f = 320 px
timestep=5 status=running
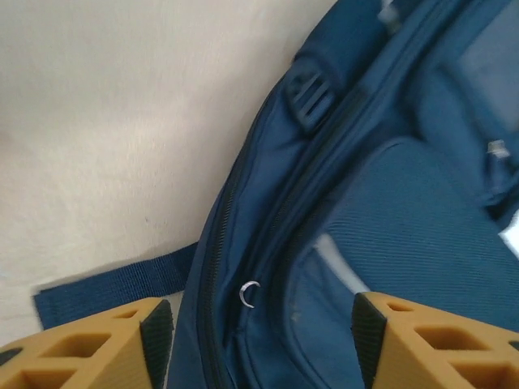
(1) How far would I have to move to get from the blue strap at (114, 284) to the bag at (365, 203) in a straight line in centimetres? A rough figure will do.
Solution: 15 centimetres
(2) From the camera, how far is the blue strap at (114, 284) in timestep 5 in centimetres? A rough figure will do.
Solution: 18 centimetres
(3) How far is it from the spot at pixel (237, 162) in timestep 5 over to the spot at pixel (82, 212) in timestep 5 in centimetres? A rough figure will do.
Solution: 9 centimetres
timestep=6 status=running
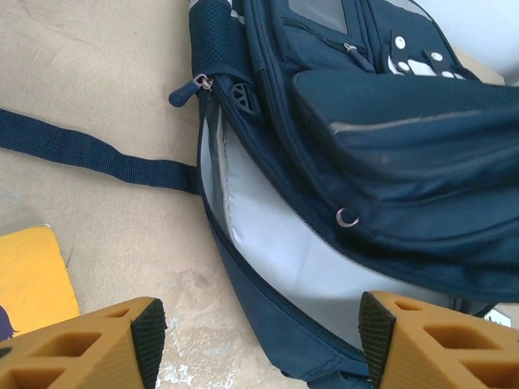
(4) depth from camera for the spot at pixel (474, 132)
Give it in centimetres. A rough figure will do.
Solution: 21 centimetres
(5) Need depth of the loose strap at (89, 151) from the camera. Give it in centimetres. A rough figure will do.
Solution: 23 centimetres
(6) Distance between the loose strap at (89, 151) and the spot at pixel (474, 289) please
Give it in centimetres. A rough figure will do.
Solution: 27 centimetres
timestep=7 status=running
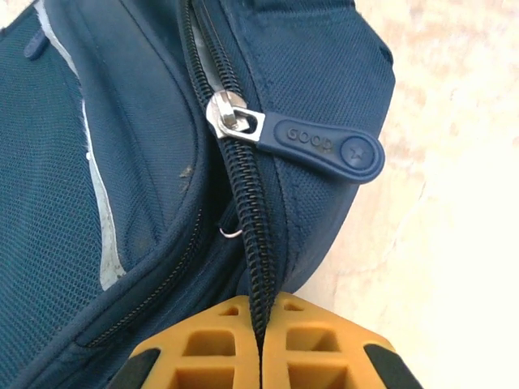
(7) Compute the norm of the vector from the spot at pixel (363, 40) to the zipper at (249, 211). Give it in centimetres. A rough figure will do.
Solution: 7 centimetres
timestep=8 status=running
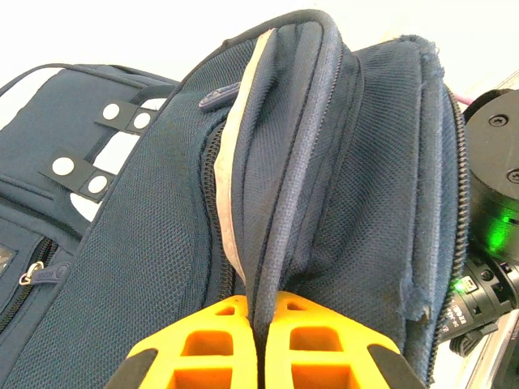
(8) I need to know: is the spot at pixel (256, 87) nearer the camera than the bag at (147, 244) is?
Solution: Yep
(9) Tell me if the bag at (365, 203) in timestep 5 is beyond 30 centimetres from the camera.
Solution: Nope
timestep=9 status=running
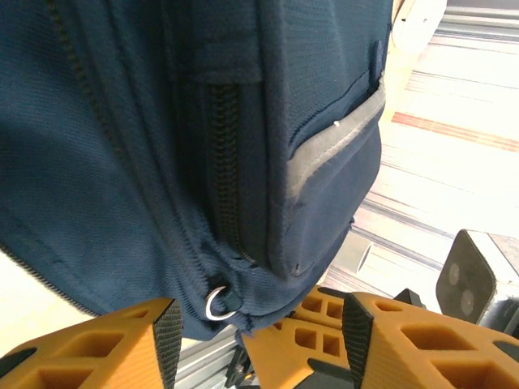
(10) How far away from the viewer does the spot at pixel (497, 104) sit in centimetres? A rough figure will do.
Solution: 68 centimetres
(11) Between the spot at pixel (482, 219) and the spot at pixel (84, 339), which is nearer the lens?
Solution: The spot at pixel (84, 339)
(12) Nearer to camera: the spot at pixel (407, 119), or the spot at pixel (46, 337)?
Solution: The spot at pixel (46, 337)
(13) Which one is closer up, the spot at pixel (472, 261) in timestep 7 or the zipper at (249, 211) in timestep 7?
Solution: The zipper at (249, 211) in timestep 7
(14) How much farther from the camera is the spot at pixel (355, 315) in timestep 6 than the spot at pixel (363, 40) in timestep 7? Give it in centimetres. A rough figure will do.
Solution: 14 centimetres
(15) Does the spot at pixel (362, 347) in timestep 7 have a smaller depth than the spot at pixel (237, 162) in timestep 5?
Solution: Yep
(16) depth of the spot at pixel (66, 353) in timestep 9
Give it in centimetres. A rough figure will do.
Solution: 6 centimetres
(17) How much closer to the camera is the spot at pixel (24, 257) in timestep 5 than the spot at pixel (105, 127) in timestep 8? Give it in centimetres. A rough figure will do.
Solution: 13 centimetres
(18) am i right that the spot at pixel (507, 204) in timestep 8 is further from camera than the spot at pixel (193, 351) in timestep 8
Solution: Yep
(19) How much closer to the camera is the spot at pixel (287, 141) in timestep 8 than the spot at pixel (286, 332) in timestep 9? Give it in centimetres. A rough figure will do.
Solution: 7 centimetres
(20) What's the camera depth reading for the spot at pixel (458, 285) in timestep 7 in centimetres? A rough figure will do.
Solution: 17 centimetres
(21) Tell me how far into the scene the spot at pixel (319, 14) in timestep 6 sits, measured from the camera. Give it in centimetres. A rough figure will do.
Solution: 31 centimetres
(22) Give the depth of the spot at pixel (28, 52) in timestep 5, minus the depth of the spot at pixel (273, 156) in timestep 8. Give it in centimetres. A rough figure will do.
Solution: 9 centimetres
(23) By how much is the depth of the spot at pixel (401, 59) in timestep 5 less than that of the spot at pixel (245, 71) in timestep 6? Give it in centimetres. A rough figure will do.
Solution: 5 centimetres
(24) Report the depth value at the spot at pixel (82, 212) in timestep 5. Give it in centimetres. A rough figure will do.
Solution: 18 centimetres
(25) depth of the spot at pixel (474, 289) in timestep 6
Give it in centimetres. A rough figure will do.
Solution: 19 centimetres
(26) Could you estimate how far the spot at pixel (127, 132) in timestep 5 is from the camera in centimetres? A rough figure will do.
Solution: 19 centimetres
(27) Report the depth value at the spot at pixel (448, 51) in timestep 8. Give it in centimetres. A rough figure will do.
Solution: 60 centimetres
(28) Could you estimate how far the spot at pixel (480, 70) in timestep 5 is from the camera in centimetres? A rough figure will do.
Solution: 22 centimetres
